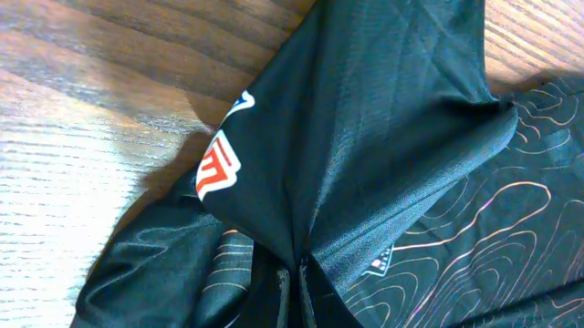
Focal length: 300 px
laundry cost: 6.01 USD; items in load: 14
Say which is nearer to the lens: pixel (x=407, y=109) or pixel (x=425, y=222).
Should be pixel (x=407, y=109).

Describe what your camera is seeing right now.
Dark, crumpled fabric is spread over a wooden surface with visible grain. Part of it carries a red and white mark, and other parts have pale, curving lines of stitching. A dark, narrow shape that may be part of your gripper comes in at the bottom edge.

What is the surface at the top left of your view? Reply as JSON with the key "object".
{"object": "wooden surface"}

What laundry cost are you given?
The laundry cost is 6.01 USD.

